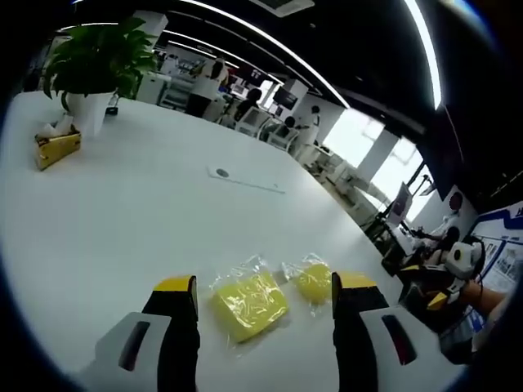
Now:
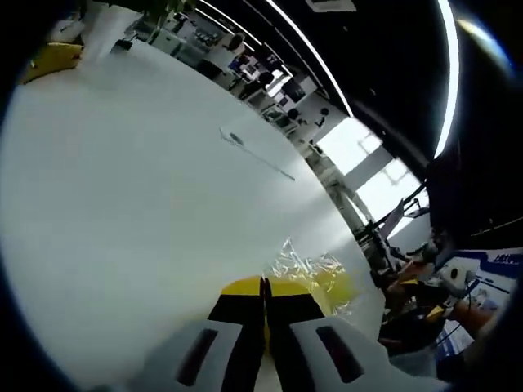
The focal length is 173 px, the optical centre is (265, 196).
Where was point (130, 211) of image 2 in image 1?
[146, 247]
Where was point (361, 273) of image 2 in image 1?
[367, 265]
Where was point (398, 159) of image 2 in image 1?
[403, 138]
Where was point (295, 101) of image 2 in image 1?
[290, 108]
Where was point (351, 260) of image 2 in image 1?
[354, 254]
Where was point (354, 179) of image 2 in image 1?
[366, 169]
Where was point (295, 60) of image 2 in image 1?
[280, 67]
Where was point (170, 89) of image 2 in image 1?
[159, 145]
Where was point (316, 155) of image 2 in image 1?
[324, 155]
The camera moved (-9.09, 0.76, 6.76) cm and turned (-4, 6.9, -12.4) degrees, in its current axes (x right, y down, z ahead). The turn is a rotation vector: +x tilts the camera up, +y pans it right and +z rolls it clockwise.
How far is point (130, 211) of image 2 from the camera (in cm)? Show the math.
In image 1: (146, 247)
Lens distortion: too large to triangulate
Estimated depth ~ 11.4 cm
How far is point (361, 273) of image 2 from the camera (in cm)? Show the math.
In image 1: (367, 265)
Lens distortion: too large to triangulate
Estimated depth ~ 49.3 cm
